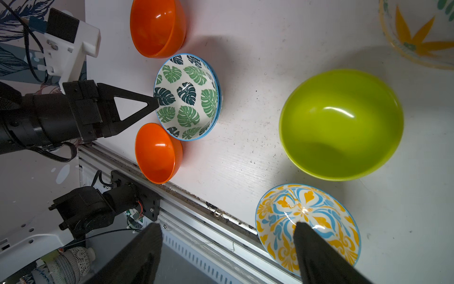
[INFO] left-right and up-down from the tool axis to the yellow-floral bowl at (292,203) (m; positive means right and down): +0.100, +0.106
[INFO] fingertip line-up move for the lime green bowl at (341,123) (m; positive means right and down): +0.144, -0.015
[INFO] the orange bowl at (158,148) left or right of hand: left
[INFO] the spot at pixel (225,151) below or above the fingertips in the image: above
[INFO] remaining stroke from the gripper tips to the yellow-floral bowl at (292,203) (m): 0.120
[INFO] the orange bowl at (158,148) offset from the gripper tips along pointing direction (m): 0.232
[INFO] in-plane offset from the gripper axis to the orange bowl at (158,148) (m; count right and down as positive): -0.149, +0.077
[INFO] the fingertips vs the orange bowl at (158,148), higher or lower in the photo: lower
